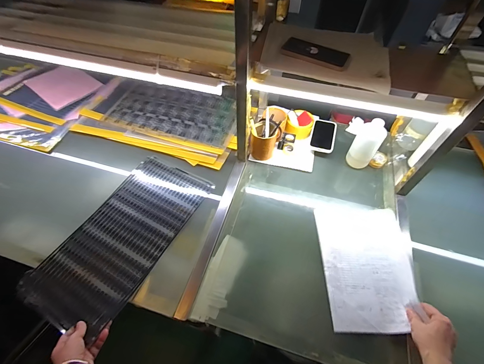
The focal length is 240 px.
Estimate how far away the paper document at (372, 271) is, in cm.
62.1
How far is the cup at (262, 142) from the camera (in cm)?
79.7
